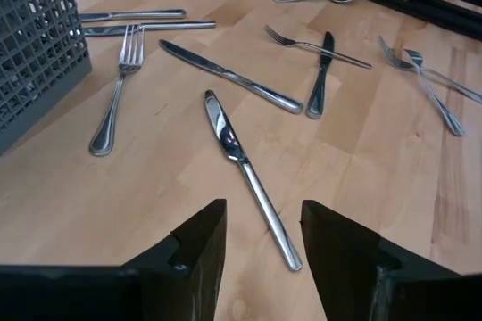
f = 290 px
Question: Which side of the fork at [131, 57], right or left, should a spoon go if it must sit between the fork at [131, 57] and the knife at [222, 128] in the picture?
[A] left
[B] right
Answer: [B]

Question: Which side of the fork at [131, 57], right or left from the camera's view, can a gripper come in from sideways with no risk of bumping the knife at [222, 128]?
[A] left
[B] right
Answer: [A]

